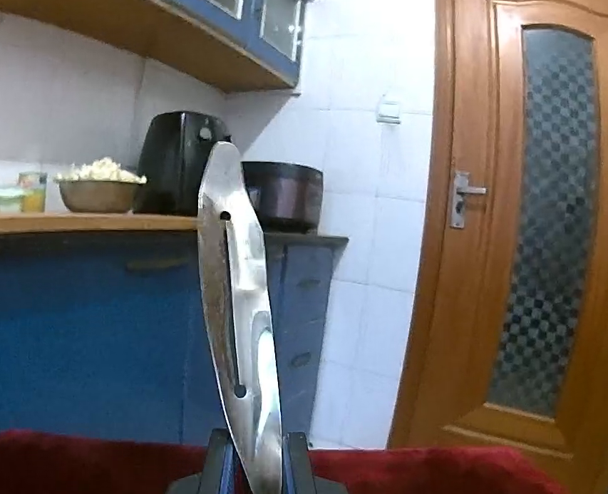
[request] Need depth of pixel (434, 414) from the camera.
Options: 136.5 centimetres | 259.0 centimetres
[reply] 136.5 centimetres
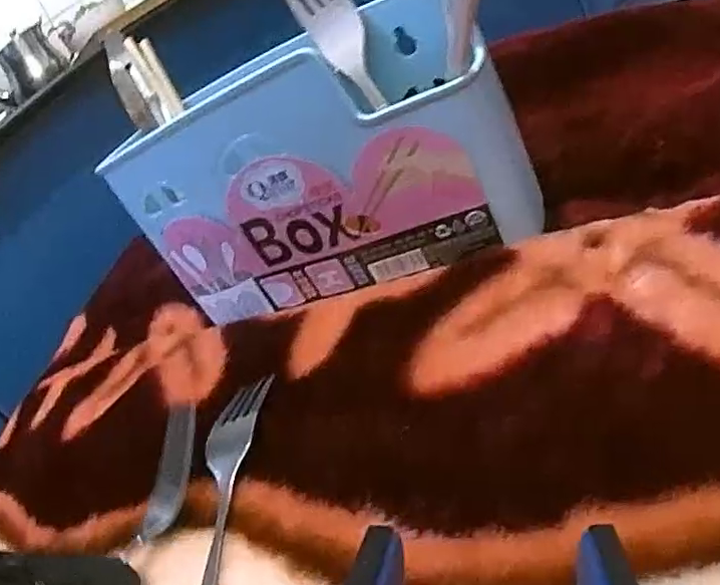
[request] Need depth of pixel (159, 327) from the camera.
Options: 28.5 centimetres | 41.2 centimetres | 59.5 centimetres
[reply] 41.2 centimetres
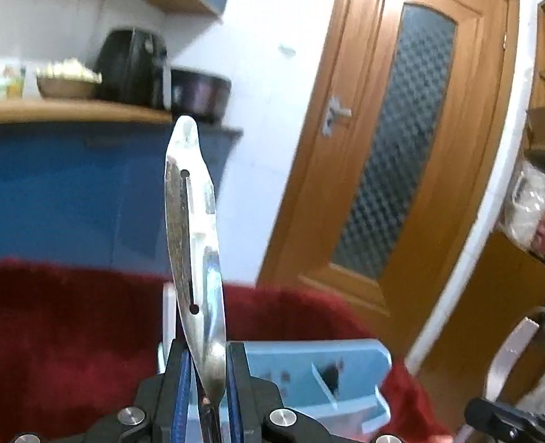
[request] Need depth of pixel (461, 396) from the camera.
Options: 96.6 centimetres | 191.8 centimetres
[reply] 96.6 centimetres
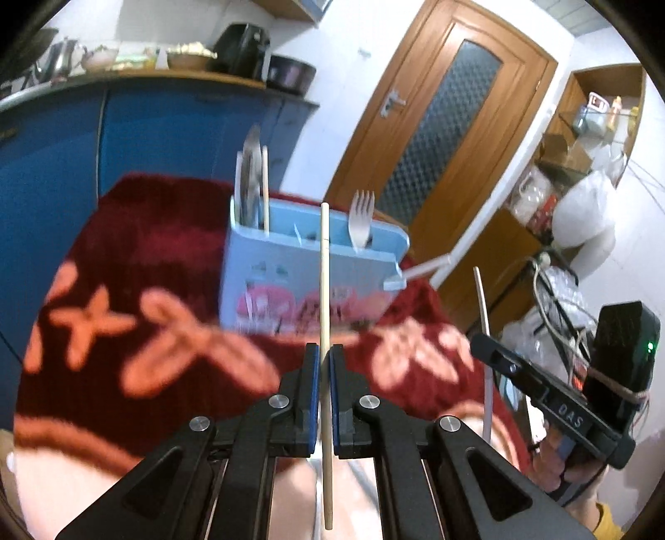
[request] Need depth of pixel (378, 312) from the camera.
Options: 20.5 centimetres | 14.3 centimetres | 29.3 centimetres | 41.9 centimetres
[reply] 29.3 centimetres
